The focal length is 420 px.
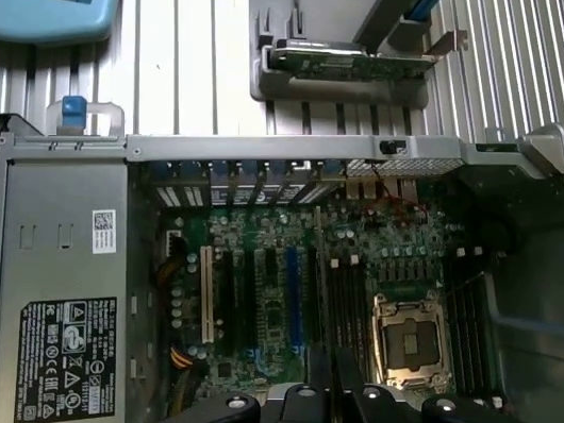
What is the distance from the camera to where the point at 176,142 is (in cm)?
25.8

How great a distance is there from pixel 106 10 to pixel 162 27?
6.1 cm

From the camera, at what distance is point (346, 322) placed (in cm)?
40.7

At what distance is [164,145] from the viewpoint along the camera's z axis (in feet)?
0.841

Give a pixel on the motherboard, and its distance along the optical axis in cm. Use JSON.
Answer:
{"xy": [263, 259], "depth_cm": 40.7}

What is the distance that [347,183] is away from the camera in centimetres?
41.6

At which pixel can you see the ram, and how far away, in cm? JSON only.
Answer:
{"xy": [319, 280], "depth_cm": 40.8}

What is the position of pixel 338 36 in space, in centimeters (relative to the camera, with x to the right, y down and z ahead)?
(6.5, -19.9, 46.8)

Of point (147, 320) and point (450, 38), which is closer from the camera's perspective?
point (147, 320)

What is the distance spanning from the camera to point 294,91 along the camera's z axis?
44.8cm

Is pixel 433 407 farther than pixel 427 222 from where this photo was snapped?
No

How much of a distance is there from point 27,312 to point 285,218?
0.237 metres

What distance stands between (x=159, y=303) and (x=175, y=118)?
183 mm

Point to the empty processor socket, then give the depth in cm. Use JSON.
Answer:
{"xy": [407, 338], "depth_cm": 41.5}

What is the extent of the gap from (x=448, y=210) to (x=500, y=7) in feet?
0.962

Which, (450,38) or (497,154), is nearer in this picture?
(497,154)

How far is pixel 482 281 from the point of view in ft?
1.433

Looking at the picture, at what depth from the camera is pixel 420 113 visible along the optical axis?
18.83 inches

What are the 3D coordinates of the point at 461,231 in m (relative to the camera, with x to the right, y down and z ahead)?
(0.193, 0.021, 0.443)

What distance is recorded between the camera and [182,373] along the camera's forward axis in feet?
1.023
